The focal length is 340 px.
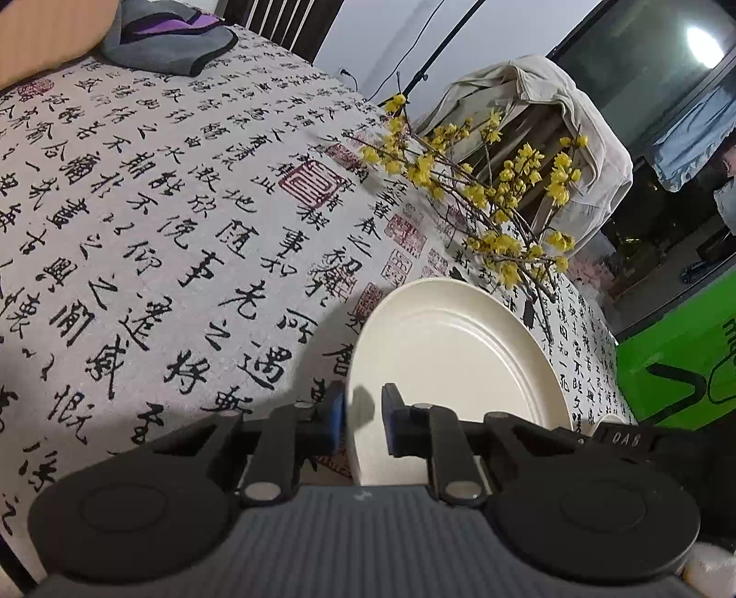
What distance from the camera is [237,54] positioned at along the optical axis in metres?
0.311

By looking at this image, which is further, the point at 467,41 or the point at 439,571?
the point at 467,41

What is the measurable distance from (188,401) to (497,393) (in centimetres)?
19.5

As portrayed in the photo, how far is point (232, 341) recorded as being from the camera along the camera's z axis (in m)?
0.162

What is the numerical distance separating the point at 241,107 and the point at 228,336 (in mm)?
222

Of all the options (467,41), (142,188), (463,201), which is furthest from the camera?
(467,41)

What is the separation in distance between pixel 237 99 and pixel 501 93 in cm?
81.9

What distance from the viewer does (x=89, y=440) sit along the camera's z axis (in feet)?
0.334

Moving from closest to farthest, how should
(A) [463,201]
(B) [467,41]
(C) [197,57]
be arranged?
(C) [197,57], (A) [463,201], (B) [467,41]

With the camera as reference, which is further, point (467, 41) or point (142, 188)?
point (467, 41)

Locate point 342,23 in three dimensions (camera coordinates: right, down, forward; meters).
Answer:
(-0.079, -0.998, 0.906)

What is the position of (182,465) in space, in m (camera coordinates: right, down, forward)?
(-0.039, 0.034, 0.061)

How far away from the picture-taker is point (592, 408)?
1.065 feet

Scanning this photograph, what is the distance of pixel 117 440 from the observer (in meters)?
0.109

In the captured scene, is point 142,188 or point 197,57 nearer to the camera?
point 142,188

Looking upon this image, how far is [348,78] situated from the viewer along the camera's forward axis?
4.086 ft

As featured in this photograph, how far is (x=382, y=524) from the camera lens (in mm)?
51

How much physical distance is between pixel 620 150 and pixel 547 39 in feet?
2.654

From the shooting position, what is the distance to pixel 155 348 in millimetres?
138

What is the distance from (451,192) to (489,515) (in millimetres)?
340

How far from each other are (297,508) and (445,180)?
37.2 centimetres

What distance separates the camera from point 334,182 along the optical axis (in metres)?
0.268

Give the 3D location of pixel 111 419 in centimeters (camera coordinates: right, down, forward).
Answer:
(-10.8, 4.8, 11.2)
